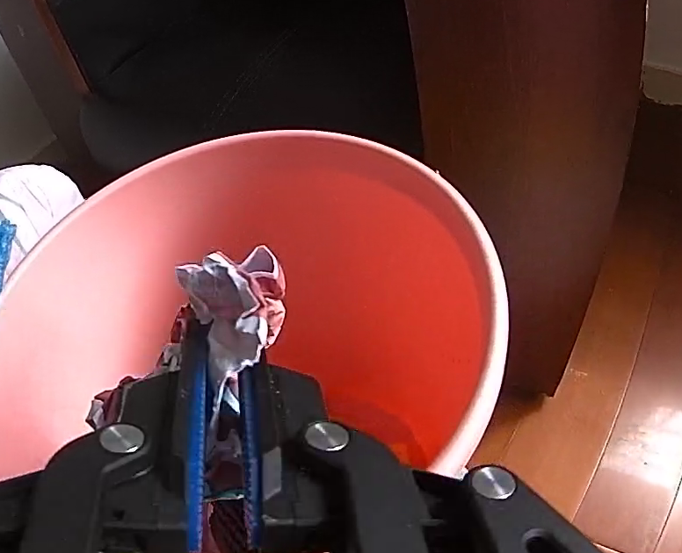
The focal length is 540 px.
How far away from the viewer does point (319, 469) sit? Round it. Answer in a sentence.
Answer:
Point (319, 469) sits 8 cm from the camera.
The pink bin at (473, 256) or point (275, 220), which one's closer? Answer in a sentence.
Answer:
From the camera's viewpoint, the closer of point (275, 220) and the pink bin at (473, 256) is the pink bin at (473, 256).
